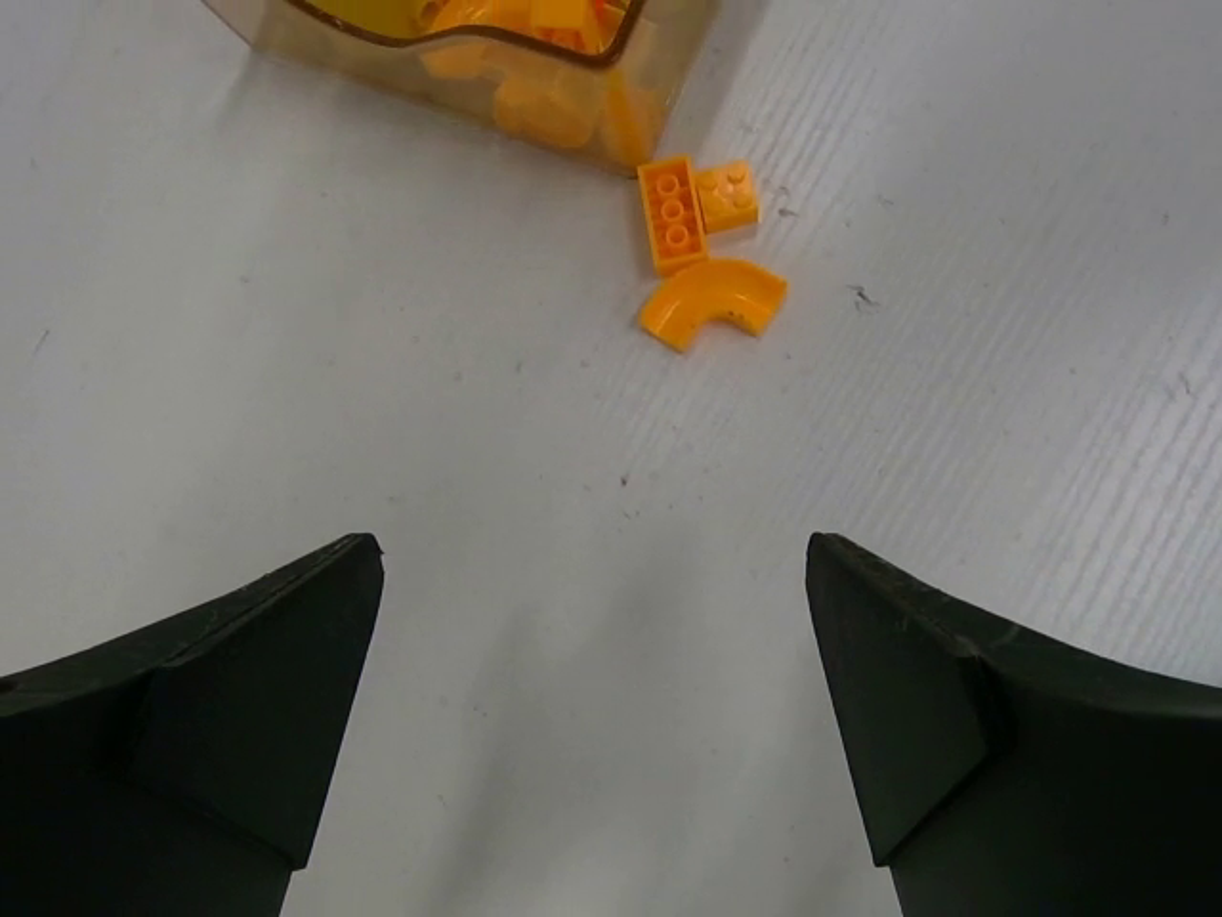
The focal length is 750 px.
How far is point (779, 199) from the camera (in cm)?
22.4
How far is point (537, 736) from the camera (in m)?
0.221
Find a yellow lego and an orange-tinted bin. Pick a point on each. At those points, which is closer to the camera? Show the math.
Yellow lego: pixel (728, 190), depth ≈ 21.7 cm
Orange-tinted bin: pixel (579, 77), depth ≈ 17.7 cm
Depths: 17.7 < 21.7
Closer to the camera: orange-tinted bin
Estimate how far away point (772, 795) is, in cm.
20.8
